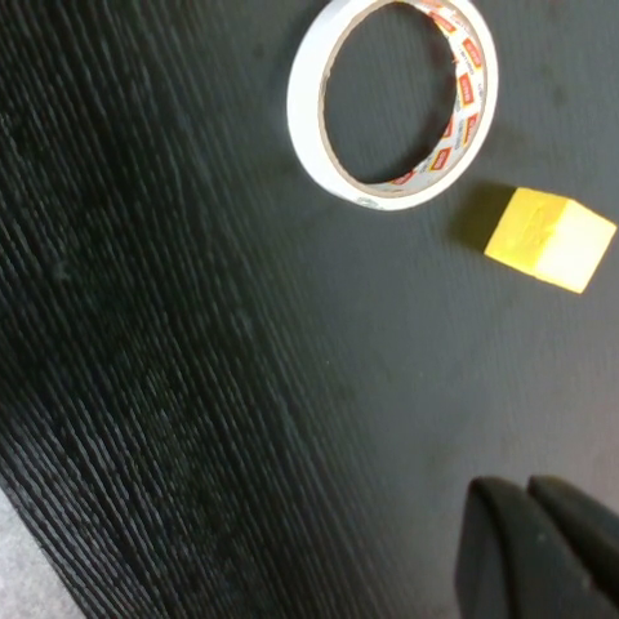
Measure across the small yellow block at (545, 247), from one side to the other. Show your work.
Real span ≈ 4.1 cm
Edge pixels: (532, 275), (570, 199)
Span in the image = sqrt((570 - 532)^2 + (275 - 199)^2) = 85 px
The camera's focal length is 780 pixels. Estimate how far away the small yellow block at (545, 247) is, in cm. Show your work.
Depth = focal length * real span / span in the image = 780 * 4.1 / 85 = 37.6 cm
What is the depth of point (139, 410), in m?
0.365
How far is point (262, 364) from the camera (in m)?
0.385
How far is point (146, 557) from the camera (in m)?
0.395
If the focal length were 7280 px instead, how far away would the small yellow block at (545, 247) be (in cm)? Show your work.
Depth = focal length * real span / span in the image = 7280 * 4.1 / 85 = 351.2 cm
